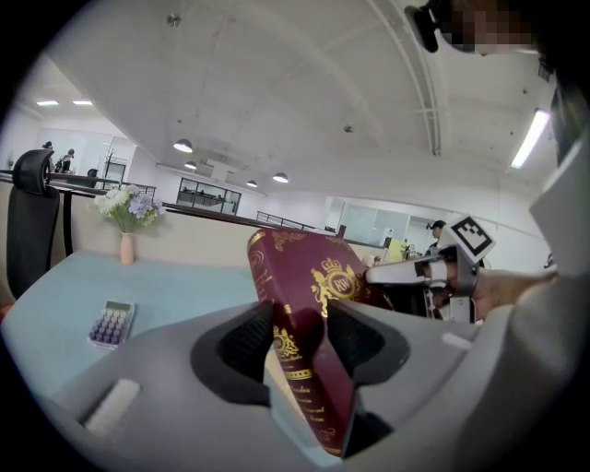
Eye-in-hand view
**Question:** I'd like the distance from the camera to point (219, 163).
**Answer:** I'd estimate 203.6 inches.

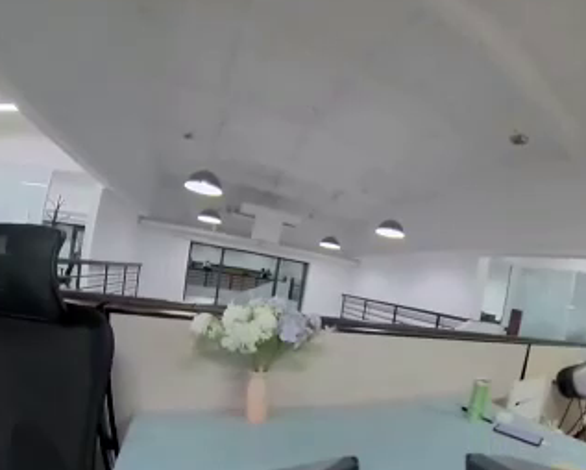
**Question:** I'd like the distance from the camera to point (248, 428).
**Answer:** I'd estimate 22.7 inches.

